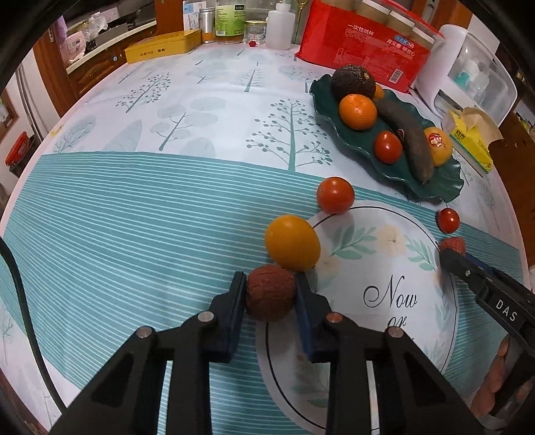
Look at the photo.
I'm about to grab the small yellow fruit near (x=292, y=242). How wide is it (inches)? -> I'd put it at 1.4 in.
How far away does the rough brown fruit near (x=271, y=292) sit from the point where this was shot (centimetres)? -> 10.3 cm from the camera.
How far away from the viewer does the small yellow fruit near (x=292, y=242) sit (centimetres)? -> Maybe 11.4 cm.
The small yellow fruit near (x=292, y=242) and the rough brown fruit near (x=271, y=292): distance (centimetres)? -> It comes to 3.0 cm.
